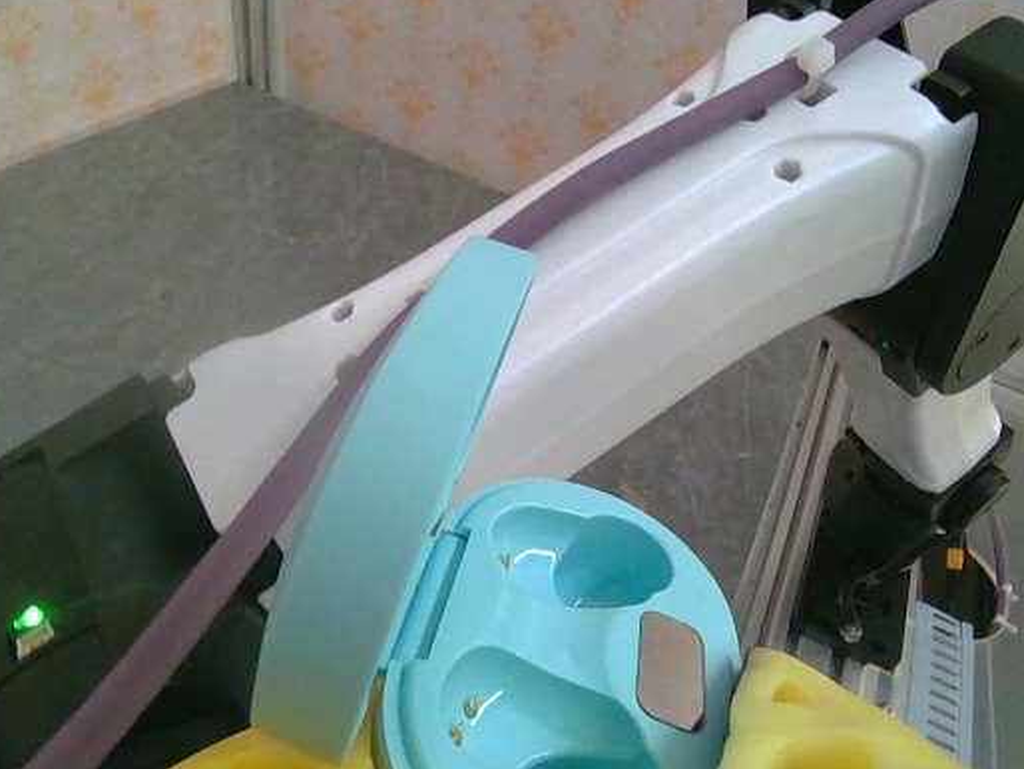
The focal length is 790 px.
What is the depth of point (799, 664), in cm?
8.6
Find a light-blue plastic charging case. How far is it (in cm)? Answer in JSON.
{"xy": [511, 700], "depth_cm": 8.3}
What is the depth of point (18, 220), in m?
0.63
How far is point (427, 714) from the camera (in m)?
0.07
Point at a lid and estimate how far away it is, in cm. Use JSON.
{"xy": [385, 479], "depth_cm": 6.1}
